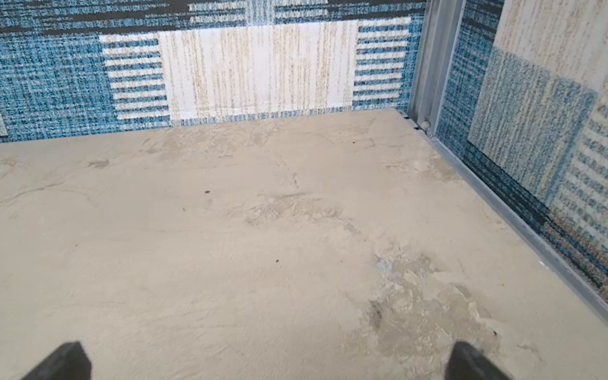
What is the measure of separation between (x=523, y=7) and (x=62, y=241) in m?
0.47

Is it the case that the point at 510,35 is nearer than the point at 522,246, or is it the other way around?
the point at 522,246

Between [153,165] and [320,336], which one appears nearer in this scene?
[320,336]

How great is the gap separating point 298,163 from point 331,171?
0.04 m

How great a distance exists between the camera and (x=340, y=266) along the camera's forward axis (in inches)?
11.51

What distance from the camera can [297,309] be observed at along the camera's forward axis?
0.854ft

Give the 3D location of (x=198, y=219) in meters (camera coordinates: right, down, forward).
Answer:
(-0.095, 0.024, 0.324)

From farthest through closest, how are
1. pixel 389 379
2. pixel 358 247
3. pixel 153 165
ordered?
pixel 153 165
pixel 358 247
pixel 389 379

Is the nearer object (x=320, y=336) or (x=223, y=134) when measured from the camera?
(x=320, y=336)

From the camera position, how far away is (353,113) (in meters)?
0.50

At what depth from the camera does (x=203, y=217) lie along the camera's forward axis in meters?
0.33

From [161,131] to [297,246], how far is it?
24.7 centimetres

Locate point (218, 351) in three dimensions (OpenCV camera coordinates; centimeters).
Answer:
(-5.4, 9.3, 23.4)

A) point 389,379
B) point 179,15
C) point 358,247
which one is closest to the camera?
point 389,379

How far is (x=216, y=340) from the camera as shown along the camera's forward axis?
0.24 m

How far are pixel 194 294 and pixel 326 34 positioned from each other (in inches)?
13.76

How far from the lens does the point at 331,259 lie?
29.7 centimetres

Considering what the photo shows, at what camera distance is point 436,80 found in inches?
19.93

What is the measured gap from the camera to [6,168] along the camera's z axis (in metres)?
0.37

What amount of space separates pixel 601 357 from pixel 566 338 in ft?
0.06

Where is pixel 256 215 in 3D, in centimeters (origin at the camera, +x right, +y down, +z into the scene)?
(-4.4, 2.0, 33.1)

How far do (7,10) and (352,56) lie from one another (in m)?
0.42

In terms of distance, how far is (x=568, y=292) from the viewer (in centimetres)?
28.6
